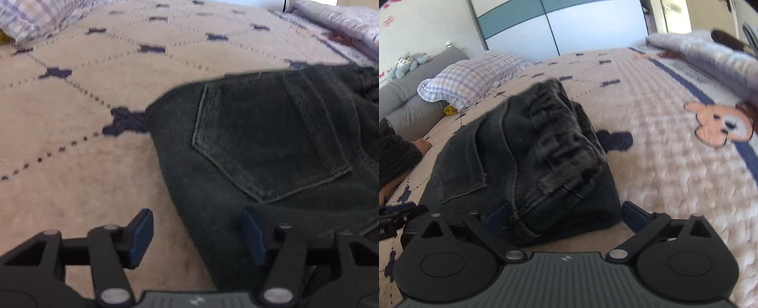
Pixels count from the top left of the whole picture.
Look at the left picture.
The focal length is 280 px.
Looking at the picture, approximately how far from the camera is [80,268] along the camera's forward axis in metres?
0.164

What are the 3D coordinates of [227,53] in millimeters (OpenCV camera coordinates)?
(78, -209, 550)

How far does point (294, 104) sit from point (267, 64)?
346 millimetres

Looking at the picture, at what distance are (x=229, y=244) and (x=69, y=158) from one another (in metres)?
0.181

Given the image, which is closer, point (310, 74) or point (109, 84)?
point (310, 74)

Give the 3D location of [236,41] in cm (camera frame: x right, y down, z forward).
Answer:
(11.3, -27.5, 63.7)

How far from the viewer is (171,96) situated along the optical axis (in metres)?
0.240

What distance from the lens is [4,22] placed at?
547mm

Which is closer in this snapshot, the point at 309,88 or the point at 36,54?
the point at 309,88

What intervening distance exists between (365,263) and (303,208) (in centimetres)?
10.7

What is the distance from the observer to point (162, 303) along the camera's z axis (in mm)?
58

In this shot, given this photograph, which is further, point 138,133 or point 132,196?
point 138,133

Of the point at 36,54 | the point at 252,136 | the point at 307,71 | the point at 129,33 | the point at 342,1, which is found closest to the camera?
the point at 252,136

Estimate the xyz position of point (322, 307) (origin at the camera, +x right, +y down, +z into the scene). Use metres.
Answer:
(0.031, 0.036, 0.052)

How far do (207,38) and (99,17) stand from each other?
0.409 meters

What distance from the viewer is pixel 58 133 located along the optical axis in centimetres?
28.5

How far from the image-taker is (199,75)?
1.418ft

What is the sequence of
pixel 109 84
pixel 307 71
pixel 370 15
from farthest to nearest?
pixel 370 15, pixel 109 84, pixel 307 71

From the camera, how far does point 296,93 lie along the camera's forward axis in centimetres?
22.1

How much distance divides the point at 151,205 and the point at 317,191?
12.5cm

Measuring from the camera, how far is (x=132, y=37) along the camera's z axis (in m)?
0.602

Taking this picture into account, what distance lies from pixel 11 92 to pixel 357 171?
45.7 cm

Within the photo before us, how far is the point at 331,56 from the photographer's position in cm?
62.3
